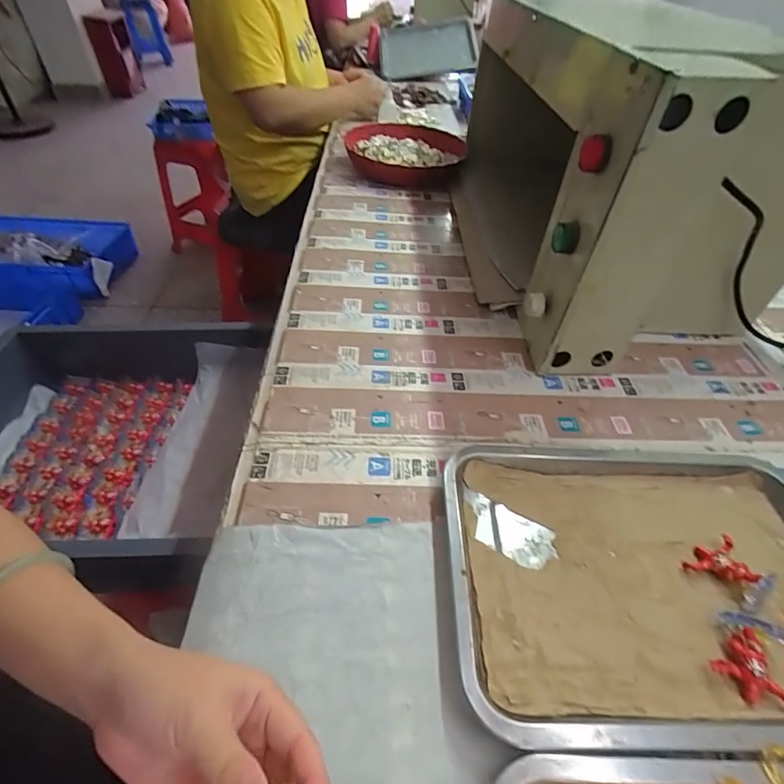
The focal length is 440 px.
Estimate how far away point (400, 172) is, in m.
0.932
